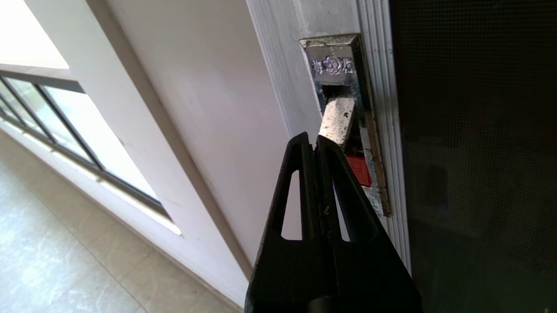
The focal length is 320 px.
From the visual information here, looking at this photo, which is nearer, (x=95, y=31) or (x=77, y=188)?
(x=95, y=31)

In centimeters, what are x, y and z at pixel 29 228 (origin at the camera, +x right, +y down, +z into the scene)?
(-209.7, 61.2, 276.6)

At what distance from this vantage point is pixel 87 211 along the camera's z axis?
8.938ft

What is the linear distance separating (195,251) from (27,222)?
228.3 cm

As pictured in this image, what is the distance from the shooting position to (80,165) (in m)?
2.407

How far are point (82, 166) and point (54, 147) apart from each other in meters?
0.682

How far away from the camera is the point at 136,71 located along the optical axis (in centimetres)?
76.6

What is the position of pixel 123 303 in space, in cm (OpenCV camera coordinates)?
(-90.3, 85.9, 190.5)

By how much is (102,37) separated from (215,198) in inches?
20.15

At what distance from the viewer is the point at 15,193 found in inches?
131.21

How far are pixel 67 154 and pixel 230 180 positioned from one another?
2.381m

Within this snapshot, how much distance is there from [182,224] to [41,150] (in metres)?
2.584

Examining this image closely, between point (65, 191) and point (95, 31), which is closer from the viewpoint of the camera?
point (95, 31)

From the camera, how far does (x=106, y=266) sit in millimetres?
2179

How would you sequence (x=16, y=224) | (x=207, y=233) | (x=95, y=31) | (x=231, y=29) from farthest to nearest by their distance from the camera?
(x=16, y=224) → (x=207, y=233) → (x=95, y=31) → (x=231, y=29)

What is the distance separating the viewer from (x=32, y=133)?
320.7 centimetres

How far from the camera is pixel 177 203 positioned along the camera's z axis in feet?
3.815

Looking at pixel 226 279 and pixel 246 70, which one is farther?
pixel 226 279

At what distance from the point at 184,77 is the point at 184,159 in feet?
0.988

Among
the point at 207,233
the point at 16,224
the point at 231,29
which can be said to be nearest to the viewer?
the point at 231,29

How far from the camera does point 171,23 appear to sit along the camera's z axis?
0.578m

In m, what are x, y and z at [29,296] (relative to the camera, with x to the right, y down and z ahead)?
(-1.640, 0.926, 2.163)

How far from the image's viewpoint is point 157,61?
2.301 ft
